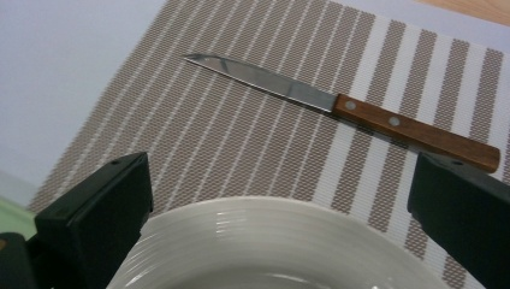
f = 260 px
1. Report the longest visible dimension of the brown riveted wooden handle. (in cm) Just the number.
9.7
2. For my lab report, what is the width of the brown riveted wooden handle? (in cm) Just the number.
1.3
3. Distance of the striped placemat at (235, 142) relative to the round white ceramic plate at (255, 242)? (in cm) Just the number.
6.6
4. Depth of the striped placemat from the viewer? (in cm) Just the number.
16.4
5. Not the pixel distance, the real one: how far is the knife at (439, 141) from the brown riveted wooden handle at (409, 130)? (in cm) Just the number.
1.8
